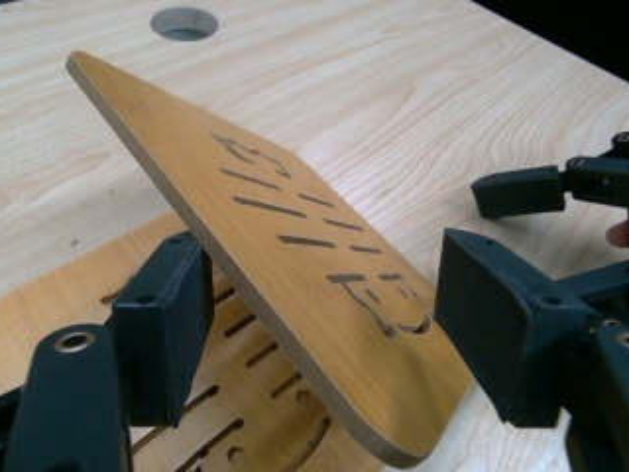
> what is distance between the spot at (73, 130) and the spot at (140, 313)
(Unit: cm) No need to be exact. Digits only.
21
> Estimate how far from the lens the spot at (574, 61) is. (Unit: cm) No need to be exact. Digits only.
37
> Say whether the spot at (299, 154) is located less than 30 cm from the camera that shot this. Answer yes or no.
yes
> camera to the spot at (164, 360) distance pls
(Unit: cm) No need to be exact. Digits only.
7
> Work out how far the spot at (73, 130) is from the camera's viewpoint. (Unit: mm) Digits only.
228
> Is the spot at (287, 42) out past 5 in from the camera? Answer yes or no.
yes
